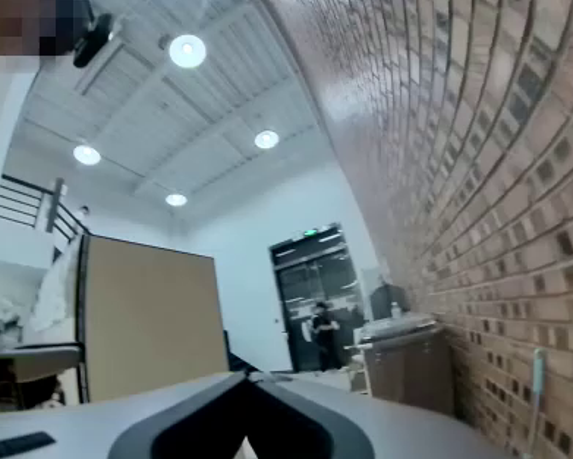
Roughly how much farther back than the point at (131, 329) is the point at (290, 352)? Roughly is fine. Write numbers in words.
Three hundred seventy-eight centimetres.

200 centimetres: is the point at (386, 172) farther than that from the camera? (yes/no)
No.

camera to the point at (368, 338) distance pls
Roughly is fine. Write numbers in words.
One hundred eighteen centimetres.

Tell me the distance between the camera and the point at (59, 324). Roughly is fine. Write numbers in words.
Seventy-four centimetres.

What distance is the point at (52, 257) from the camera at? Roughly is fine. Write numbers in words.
Two hundred nine centimetres.

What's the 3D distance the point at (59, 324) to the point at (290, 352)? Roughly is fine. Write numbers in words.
Four hundred seventy-five centimetres.

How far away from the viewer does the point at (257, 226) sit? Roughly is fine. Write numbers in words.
Five hundred seventy-five centimetres.

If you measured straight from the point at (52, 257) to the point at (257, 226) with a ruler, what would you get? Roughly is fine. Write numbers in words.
Four hundred forty-seven centimetres.

